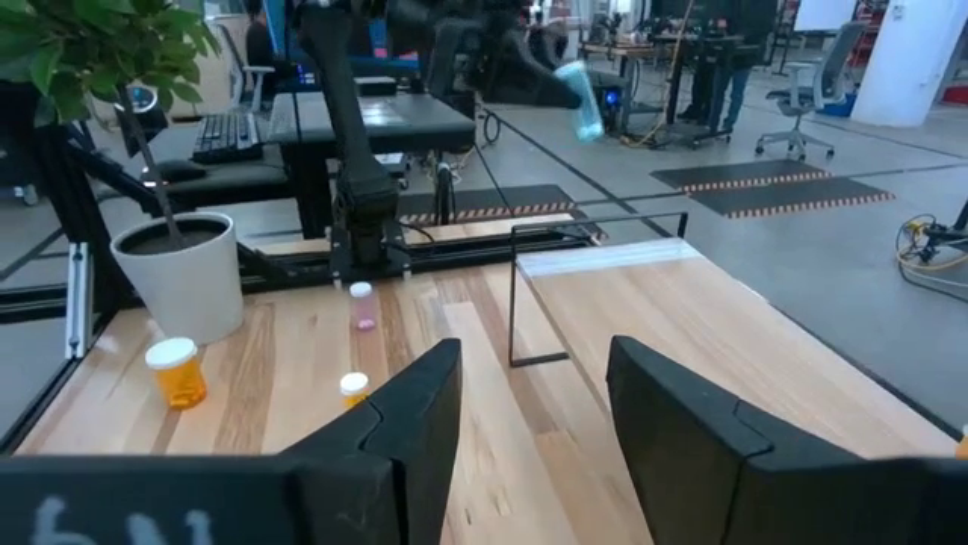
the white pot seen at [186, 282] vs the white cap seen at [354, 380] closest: The white cap
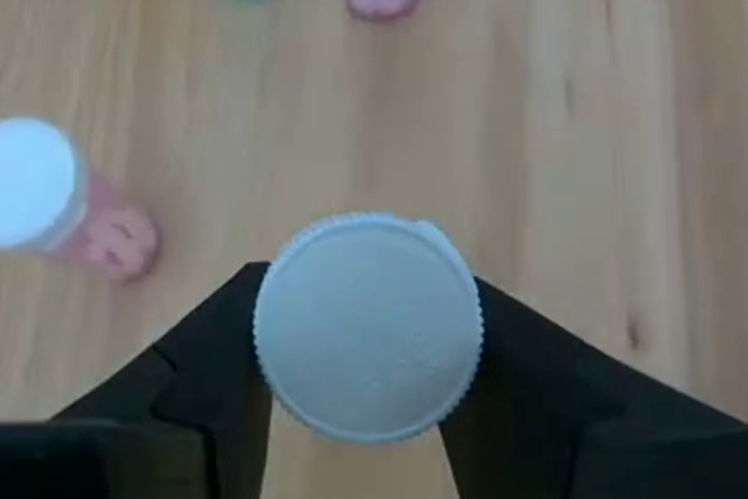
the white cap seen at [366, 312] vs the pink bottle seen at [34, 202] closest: The white cap
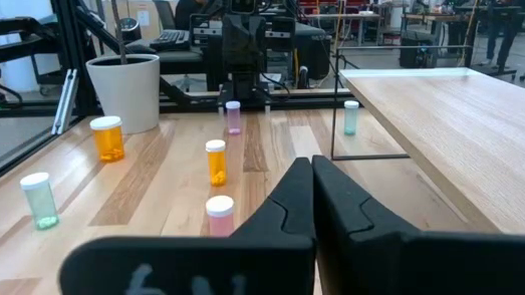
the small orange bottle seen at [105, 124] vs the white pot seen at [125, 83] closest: The small orange bottle
